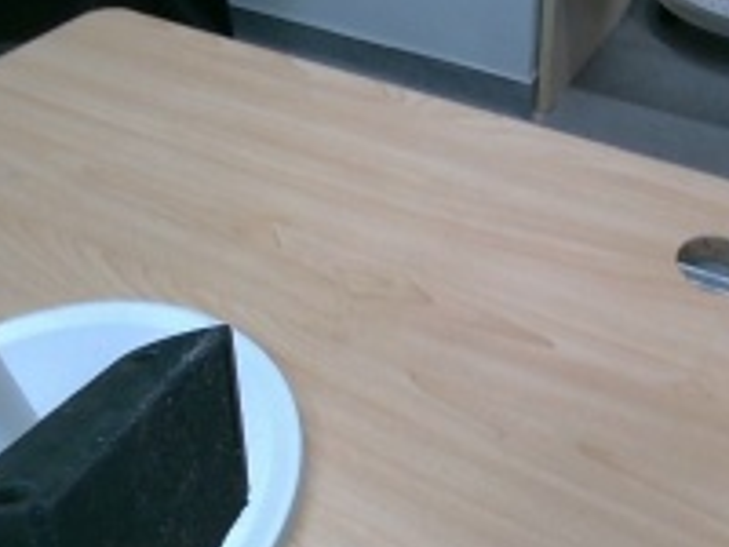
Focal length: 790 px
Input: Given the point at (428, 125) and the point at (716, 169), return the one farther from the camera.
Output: The point at (716, 169).
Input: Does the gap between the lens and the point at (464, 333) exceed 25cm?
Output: Yes.
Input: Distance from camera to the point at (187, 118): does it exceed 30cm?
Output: Yes.
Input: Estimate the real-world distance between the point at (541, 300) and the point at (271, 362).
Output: Around 14.3cm.
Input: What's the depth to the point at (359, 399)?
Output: Around 37.9cm.
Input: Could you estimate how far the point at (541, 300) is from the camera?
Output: Around 41.6cm.
